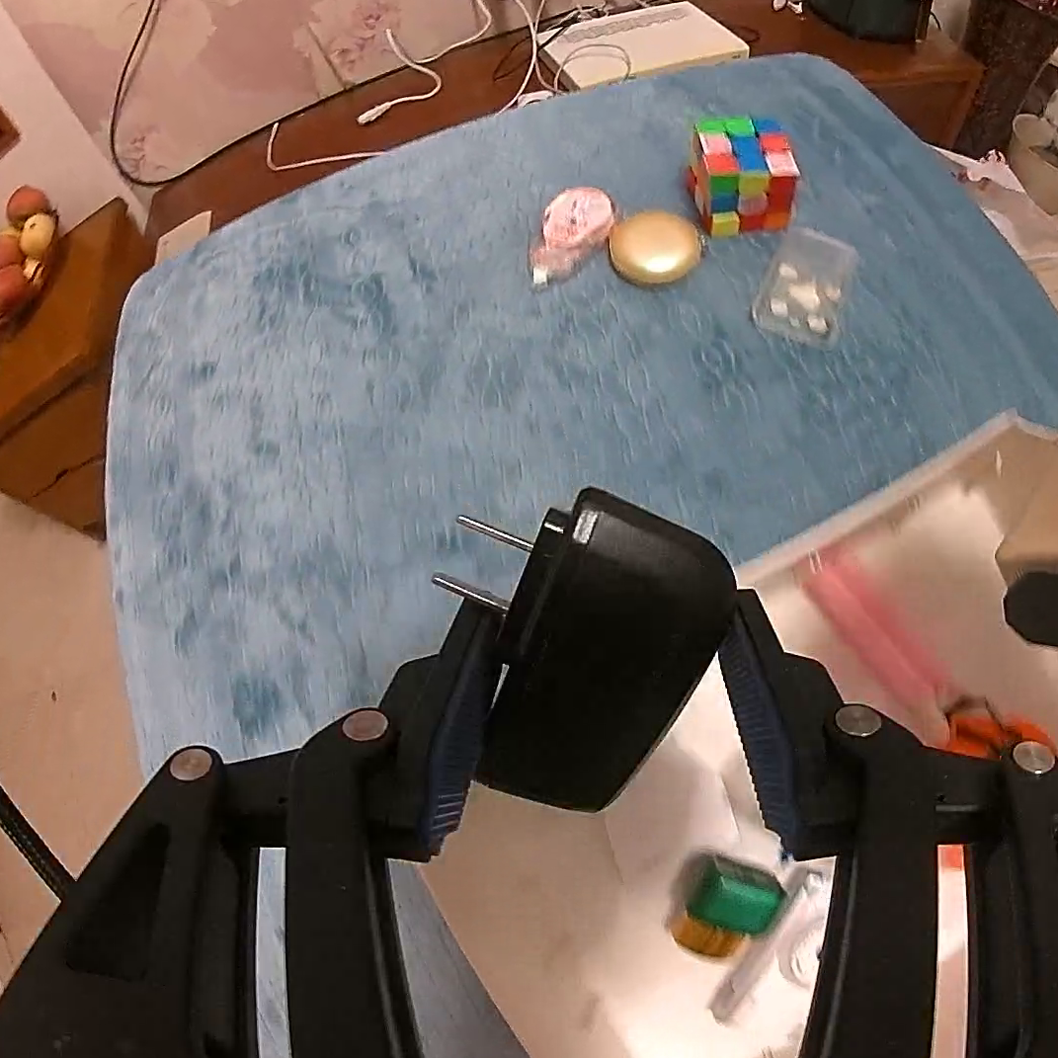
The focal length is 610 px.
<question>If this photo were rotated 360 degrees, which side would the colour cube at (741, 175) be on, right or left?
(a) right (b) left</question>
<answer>(a) right</answer>
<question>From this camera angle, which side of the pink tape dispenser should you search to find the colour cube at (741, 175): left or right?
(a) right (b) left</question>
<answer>(a) right</answer>
